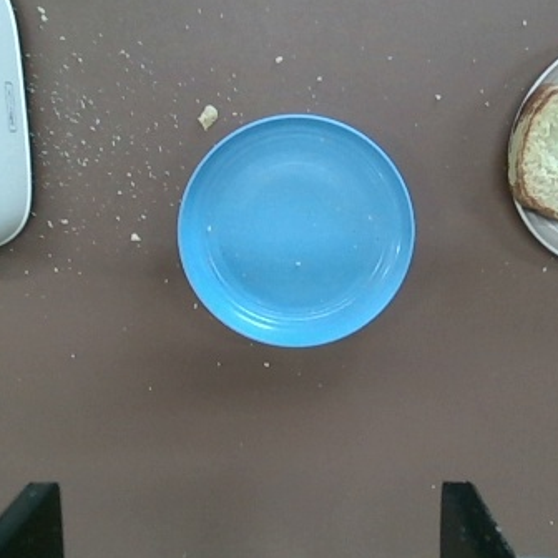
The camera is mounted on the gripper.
Q: how far the blue plate at (294,216) from gripper fingers
(in cm)
A: 40.1
